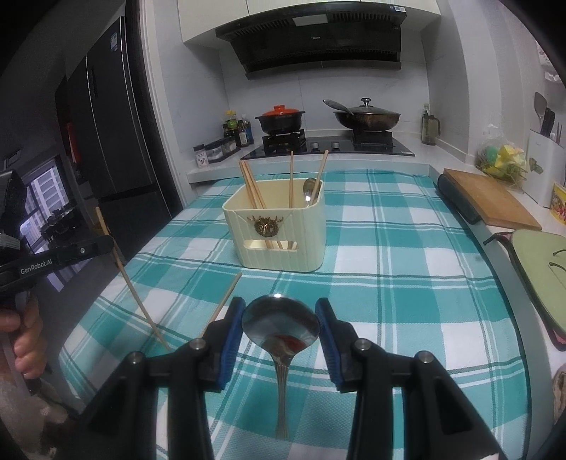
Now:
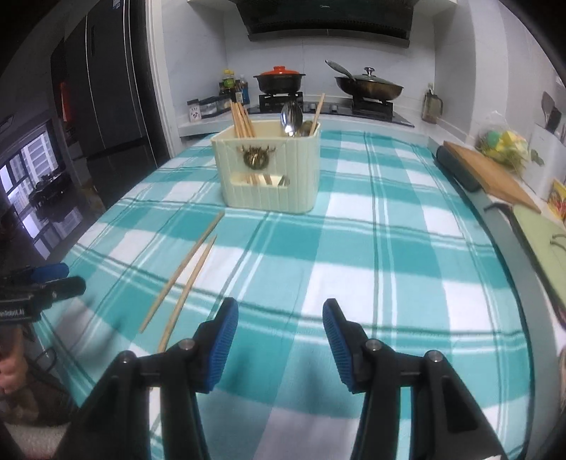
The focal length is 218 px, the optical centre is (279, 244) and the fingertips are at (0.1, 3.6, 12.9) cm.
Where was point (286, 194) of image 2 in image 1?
[296, 256]
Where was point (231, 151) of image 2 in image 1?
[242, 221]
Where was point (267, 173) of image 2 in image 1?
[277, 239]
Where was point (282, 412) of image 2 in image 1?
[300, 447]
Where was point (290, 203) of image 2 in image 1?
[301, 264]
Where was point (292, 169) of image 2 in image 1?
[300, 235]
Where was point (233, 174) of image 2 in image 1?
[246, 241]
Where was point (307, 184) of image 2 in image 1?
[314, 246]
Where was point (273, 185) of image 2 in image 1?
[283, 249]
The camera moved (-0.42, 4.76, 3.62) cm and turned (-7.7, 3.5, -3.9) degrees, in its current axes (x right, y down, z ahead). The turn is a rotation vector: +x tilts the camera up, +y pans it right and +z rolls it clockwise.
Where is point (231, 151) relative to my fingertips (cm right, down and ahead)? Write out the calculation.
Match in image 1: (242, 221)
Lens distortion: too large to triangulate
Depth by eye ≈ 29.0 cm
Right of the camera ≈ -6.9 cm
Down from the camera ≈ -13.4 cm
Offset = (right, down, depth) - fingertips = (-6.9, -13.4, 29.0) - (0.1, 3.6, 12.9) = (-7.0, -17.0, 16.1) cm
Between the fingers? no
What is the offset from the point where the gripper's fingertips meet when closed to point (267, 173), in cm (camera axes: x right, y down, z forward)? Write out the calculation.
Match in image 1: (277, 239)
Lens distortion: too large to triangulate
Depth by eye ≈ 30.0 cm
Right of the camera ≈ -1.6 cm
Down from the camera ≈ -10.2 cm
Offset = (right, down, depth) - fingertips = (-1.6, -10.2, 30.0) - (0.1, 3.6, 12.9) = (-1.7, -13.8, 17.1) cm
Between the fingers? no
